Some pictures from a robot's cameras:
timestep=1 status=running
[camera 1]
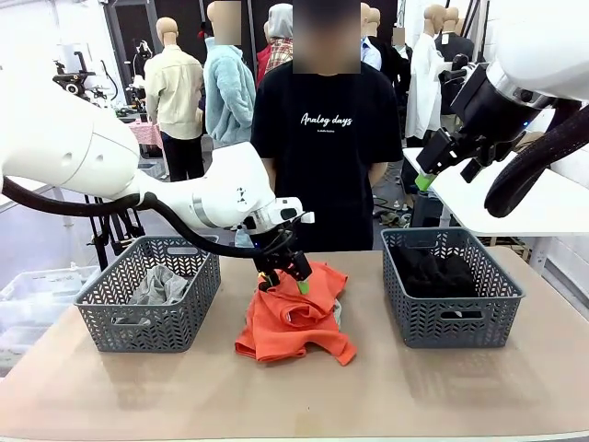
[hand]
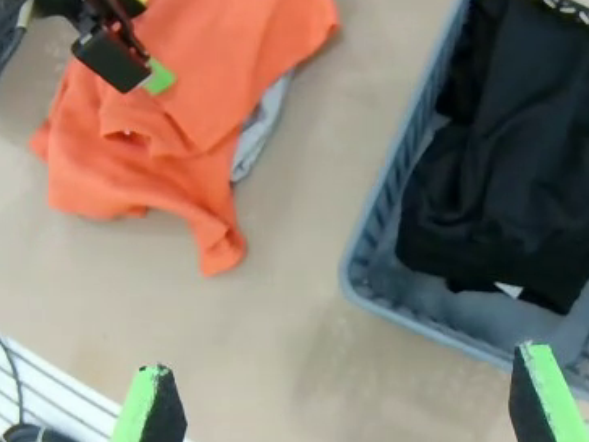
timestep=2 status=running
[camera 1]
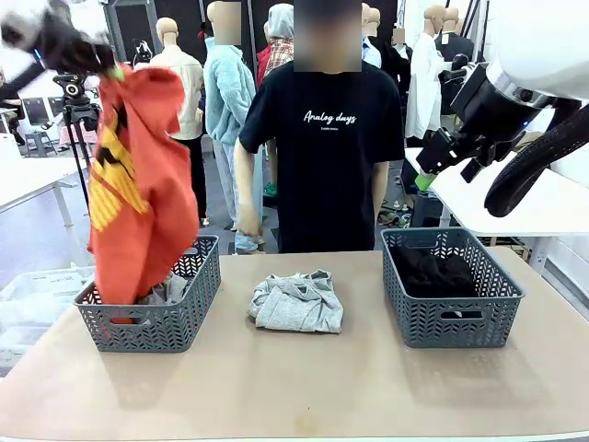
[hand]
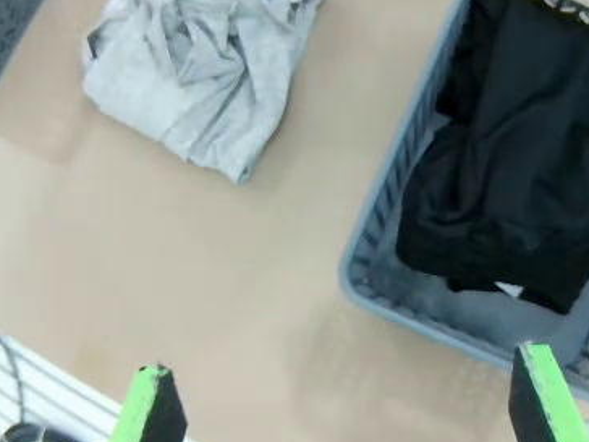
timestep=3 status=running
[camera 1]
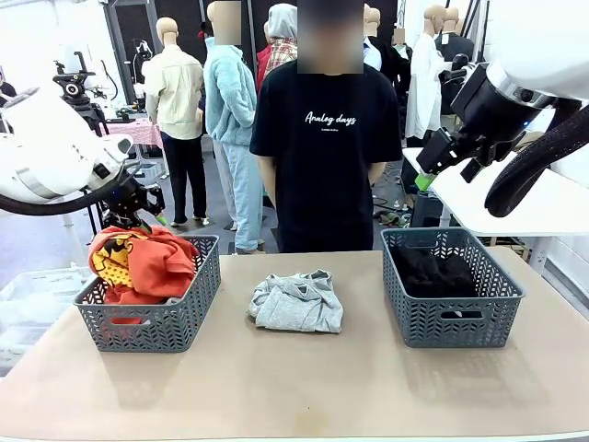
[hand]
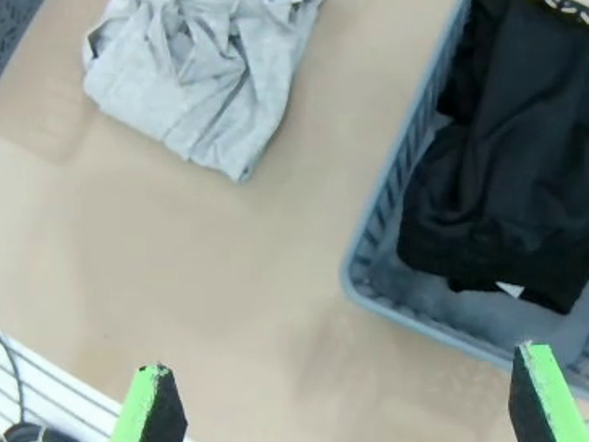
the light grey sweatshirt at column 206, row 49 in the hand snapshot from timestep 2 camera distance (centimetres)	48.9
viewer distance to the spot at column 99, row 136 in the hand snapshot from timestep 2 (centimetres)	55.5
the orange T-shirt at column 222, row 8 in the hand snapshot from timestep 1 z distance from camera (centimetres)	47.3
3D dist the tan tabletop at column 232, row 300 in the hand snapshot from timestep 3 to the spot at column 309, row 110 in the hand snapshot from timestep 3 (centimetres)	18.1
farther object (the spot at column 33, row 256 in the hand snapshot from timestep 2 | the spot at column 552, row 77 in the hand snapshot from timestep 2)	spot at column 33, row 256 in the hand snapshot from timestep 2
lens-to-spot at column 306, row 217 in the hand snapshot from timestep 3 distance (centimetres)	51.1
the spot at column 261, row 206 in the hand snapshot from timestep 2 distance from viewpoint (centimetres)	51.9
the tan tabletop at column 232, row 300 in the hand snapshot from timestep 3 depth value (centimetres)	51.3
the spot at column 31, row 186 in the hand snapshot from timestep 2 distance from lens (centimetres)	56.1
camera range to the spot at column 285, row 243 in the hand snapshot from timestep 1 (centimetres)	51.1
